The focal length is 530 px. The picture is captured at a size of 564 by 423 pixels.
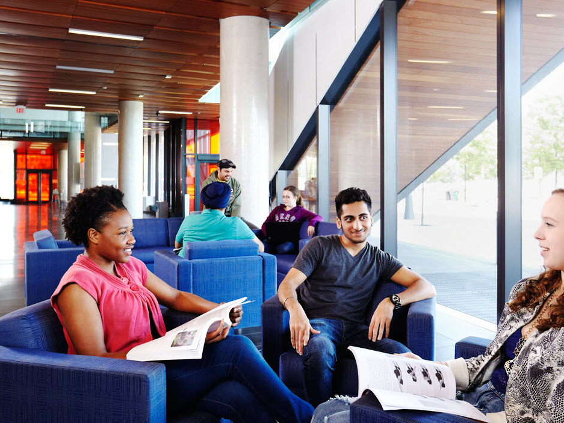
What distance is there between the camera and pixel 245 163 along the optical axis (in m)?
6.62

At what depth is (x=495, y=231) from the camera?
431 cm

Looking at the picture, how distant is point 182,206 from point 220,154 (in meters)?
10.8

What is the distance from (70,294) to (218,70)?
8700 millimetres

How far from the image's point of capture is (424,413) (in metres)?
1.49

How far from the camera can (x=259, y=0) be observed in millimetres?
6077

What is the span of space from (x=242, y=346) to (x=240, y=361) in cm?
6

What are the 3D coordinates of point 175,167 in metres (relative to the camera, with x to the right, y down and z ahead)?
(-3.62, -1.50, 17.87)

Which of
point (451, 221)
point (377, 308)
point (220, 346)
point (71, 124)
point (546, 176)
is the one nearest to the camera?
point (220, 346)

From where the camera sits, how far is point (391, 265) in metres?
2.83

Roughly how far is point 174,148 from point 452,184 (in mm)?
14118

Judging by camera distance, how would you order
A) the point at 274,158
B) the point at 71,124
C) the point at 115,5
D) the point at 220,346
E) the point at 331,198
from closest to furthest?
the point at 220,346 → the point at 115,5 → the point at 331,198 → the point at 274,158 → the point at 71,124

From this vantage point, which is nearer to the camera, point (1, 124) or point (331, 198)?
point (331, 198)

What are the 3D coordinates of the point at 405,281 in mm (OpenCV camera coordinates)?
(647, 369, 2762)

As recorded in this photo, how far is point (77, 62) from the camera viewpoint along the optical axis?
9393 mm

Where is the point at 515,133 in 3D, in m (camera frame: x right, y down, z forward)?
(1.61, -0.54, 3.65)

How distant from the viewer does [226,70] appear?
6.67m

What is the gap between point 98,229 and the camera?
2082 millimetres

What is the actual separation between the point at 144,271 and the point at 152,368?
2.62 ft

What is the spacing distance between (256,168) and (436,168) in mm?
2327

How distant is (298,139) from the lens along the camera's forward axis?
29.0 feet

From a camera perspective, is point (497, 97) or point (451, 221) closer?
point (497, 97)

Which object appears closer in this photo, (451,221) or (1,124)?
(451,221)
